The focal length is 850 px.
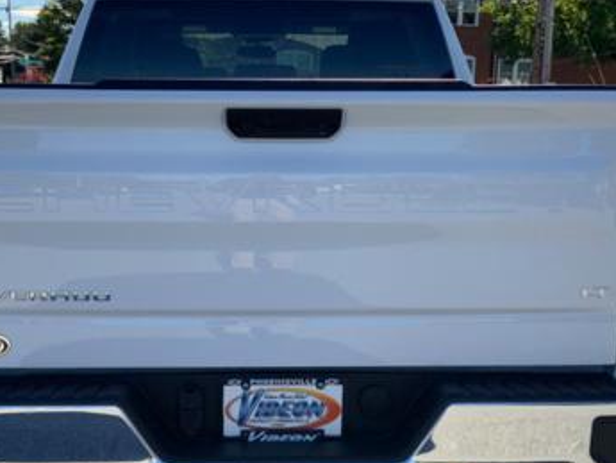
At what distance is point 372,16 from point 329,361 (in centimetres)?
221

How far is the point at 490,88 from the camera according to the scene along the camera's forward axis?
240cm

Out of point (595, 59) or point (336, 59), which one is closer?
point (336, 59)

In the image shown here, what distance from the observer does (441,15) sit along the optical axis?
4184 millimetres

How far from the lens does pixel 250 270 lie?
2.37 meters

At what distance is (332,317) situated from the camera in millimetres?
2426

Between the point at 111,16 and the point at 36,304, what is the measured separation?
2.10 m

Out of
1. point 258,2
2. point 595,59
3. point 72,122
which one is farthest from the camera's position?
point 595,59

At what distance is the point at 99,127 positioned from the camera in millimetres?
2304

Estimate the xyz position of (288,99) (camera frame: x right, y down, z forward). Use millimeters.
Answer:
(-55, -363, 2343)

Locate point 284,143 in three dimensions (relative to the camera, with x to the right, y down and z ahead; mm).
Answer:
(-65, -243, 2363)

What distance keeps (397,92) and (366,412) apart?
948 mm

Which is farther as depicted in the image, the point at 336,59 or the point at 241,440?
the point at 336,59

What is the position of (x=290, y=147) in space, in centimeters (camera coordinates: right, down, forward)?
(-5, -23, 236)

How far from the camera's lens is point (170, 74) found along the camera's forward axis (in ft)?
13.0

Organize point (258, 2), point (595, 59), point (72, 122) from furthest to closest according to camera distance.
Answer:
point (595, 59) > point (258, 2) > point (72, 122)

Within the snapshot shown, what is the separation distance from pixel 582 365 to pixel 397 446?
0.59 meters

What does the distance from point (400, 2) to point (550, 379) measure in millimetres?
2304

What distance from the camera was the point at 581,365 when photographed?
2.50 metres

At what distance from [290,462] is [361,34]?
2370mm

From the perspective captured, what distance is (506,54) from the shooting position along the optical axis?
42.9 metres

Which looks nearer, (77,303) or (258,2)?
(77,303)

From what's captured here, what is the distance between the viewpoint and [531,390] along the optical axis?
7.96ft
